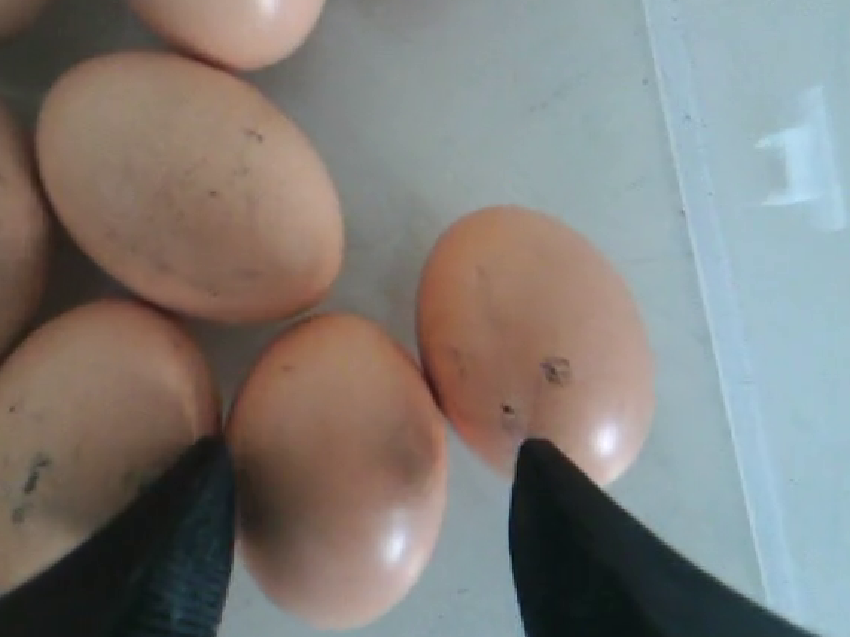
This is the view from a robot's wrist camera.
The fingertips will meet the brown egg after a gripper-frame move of 6 mm left, 1 mm up and 5 mm forward.
